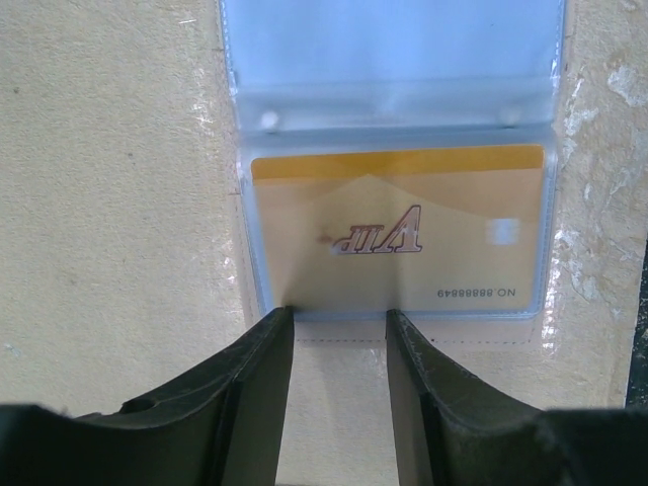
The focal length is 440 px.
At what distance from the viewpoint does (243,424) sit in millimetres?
83

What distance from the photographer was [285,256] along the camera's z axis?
145 mm

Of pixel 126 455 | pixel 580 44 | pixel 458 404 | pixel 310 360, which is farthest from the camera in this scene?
pixel 310 360

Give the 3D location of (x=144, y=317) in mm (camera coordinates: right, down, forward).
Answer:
(-68, 28, 171)

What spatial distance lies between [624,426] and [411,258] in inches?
4.26

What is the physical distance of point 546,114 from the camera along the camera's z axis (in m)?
0.126

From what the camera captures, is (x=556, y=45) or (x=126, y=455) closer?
(x=126, y=455)

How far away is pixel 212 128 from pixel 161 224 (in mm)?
39

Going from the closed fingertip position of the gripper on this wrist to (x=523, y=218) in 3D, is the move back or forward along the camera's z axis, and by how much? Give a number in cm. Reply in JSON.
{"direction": "back", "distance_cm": 2.0}

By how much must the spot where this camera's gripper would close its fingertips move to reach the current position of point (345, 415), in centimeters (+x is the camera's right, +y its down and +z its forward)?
(0.4, 4.2, 2.1)

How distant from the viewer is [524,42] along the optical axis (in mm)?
121

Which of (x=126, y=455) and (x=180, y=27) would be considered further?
(x=180, y=27)

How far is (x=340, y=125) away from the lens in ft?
0.446

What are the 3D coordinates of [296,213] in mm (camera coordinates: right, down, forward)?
(-8, -9, 139)

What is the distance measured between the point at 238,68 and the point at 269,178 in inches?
1.42

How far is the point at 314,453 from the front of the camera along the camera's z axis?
0.177 metres

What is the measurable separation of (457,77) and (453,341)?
89 mm

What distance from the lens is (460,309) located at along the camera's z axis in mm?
143

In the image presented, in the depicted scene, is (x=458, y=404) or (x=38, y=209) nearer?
(x=458, y=404)

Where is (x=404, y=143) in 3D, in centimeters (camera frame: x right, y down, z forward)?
(2.5, -3.0, 13.1)

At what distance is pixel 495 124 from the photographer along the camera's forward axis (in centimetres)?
12.8

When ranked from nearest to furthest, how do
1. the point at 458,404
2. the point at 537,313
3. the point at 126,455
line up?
the point at 126,455, the point at 458,404, the point at 537,313

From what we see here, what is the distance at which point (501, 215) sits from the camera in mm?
129

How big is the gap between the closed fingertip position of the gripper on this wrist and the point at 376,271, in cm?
2.1

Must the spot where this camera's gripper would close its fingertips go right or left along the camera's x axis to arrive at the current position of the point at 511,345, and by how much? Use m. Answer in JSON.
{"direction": "right", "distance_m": 0.062}

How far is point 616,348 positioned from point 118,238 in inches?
7.16

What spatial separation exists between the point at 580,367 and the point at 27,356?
215 millimetres
